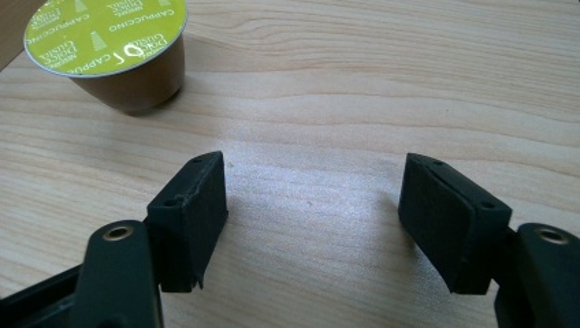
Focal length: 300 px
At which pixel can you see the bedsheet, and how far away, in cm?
I can't see the bedsheet here.
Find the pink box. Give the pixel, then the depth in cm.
I don't see a pink box.
